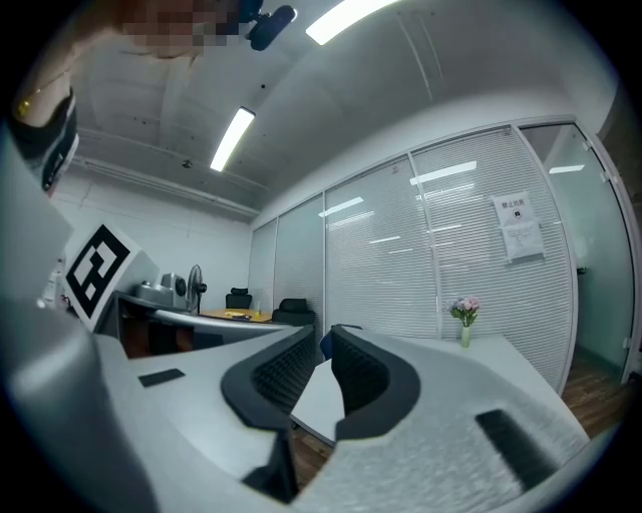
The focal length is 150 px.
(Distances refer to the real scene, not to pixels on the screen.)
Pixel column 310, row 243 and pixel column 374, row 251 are 0.85 meters apart.
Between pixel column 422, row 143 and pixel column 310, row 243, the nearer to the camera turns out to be pixel column 422, row 143.
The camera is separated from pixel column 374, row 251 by 1.32 meters.
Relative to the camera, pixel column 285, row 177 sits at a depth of 2.66 meters.
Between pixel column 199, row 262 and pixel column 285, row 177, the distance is 2.32 meters.
